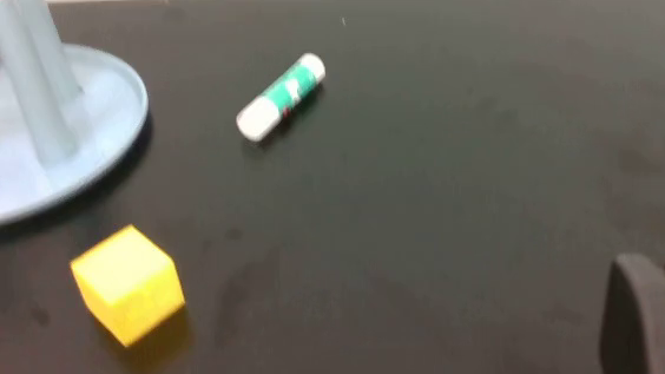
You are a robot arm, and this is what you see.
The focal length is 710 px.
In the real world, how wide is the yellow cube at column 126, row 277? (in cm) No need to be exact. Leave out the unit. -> 5
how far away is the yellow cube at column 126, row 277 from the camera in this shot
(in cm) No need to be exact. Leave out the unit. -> 34
